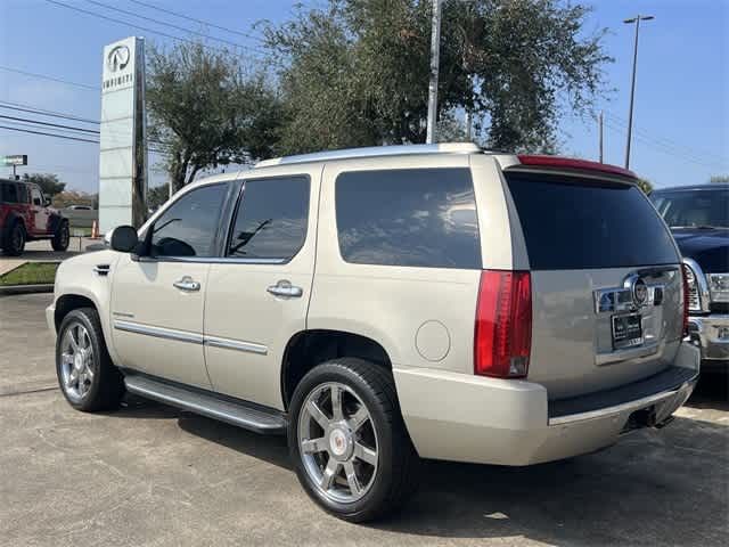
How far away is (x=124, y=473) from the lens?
4035 mm

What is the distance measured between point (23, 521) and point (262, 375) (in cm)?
137

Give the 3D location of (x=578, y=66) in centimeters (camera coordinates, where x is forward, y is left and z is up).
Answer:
(1555, -484, 468)

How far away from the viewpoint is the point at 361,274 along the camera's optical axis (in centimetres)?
342

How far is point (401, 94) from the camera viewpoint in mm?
14695

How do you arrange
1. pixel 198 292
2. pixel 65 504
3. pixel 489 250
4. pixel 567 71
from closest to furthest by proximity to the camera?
pixel 489 250, pixel 65 504, pixel 198 292, pixel 567 71

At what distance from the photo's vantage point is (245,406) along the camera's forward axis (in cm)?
415

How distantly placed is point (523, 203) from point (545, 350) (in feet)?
2.23

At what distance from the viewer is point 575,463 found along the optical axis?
4402mm

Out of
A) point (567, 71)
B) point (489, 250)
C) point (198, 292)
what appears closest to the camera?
point (489, 250)

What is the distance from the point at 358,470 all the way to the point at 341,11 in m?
13.5

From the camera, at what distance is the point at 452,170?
3.27 metres

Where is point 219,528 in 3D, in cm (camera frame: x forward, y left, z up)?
(333, 70, -123)

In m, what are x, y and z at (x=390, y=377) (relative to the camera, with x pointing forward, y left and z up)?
(3.35, -0.12, -0.51)

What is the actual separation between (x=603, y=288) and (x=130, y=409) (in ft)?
12.5

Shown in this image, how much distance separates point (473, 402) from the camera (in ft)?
9.73

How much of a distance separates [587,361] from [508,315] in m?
0.53

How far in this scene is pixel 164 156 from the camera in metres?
27.3

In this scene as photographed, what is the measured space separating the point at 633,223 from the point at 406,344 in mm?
1520

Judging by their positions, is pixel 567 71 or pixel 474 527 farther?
pixel 567 71

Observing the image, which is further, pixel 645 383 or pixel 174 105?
pixel 174 105

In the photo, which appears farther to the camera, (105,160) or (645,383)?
(105,160)

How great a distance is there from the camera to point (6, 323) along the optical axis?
9352 mm
